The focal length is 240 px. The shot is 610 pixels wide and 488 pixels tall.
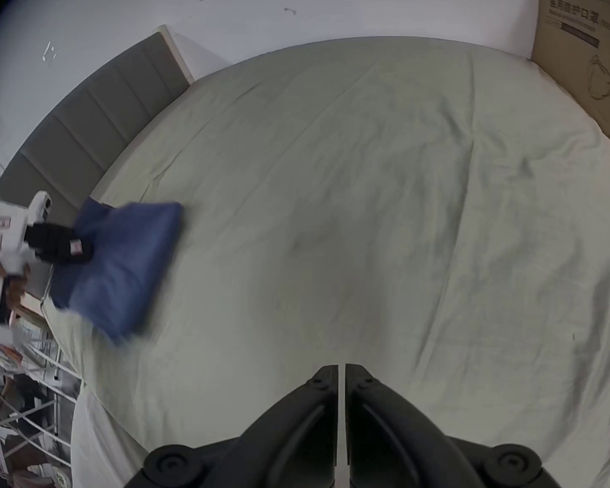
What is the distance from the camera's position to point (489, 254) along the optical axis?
0.518 feet

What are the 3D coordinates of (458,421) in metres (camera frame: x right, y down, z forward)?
(0.100, 0.118, 0.106)

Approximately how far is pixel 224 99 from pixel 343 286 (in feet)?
1.940

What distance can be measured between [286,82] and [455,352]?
0.575 meters

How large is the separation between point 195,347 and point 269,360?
0.259ft

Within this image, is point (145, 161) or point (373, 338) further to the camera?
point (145, 161)

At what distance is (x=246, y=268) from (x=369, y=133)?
0.219 meters

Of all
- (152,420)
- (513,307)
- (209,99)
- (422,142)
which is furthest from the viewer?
(209,99)

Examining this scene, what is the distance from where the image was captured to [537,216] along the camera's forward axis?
0.159 m

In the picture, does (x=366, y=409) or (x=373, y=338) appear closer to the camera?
(x=366, y=409)

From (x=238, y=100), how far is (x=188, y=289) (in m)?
0.458

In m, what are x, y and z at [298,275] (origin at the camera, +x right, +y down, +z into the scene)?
(-0.006, 0.026, 0.200)

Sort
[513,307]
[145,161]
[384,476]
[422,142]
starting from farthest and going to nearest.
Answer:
[145,161]
[422,142]
[513,307]
[384,476]

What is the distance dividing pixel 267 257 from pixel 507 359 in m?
0.217

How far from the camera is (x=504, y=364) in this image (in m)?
0.113

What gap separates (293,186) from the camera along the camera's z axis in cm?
25.9

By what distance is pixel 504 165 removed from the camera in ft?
0.655

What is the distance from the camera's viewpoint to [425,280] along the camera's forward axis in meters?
0.165

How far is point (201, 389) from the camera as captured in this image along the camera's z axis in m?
0.172

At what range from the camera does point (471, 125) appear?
0.248 meters

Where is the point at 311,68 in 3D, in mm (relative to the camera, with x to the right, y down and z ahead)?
(0, -439, 496)

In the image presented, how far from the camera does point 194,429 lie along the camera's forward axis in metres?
0.155

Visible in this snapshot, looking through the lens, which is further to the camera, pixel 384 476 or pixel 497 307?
pixel 497 307
